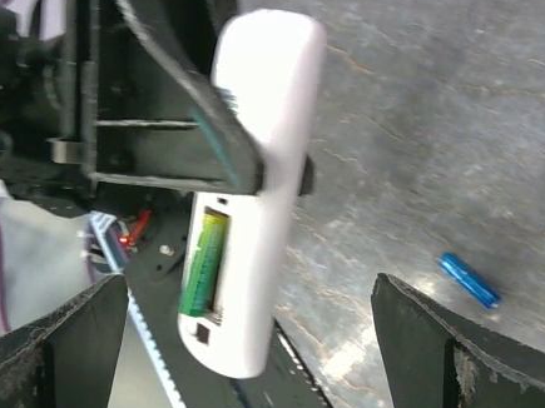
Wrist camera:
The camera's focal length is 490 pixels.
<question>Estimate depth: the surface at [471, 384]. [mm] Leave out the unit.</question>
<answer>83</answer>
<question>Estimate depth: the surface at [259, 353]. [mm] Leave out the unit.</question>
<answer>191</answer>
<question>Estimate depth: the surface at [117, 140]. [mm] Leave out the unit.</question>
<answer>204</answer>
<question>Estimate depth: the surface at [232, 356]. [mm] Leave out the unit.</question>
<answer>189</answer>
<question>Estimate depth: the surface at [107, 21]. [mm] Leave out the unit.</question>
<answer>197</answer>
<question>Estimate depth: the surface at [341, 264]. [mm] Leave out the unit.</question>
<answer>361</answer>
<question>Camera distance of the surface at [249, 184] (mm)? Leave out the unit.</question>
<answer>163</answer>
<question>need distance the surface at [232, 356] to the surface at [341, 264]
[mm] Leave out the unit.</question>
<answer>184</answer>
